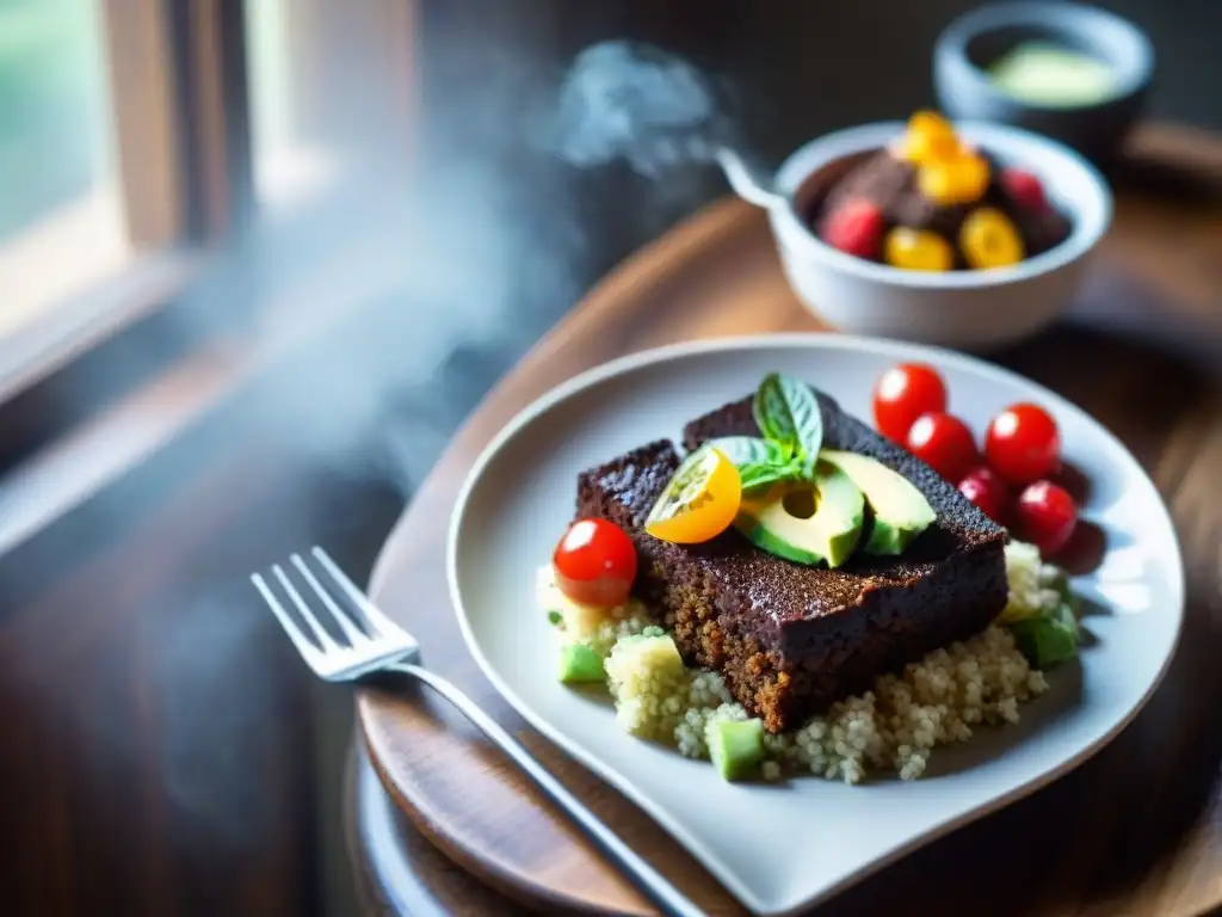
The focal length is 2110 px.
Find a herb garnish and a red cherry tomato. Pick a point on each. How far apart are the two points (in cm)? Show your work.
Herb garnish: pixel (779, 435), depth ≈ 66.8 cm
Red cherry tomato: pixel (596, 562), depth ≈ 63.3 cm
Difference across the image ≈ 7.0 cm
Depth difference = 66.8 − 63.3 = 3.5 cm
Distance = √(difference across the image² + depth difference²) = √(7.0² + 3.5²) = 7.8 cm
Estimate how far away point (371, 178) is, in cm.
100.8
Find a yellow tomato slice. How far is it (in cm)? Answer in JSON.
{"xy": [698, 499], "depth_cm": 63.1}
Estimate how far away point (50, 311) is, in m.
0.831
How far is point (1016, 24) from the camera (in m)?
0.964
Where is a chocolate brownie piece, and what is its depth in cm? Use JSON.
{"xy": [804, 604], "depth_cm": 61.1}
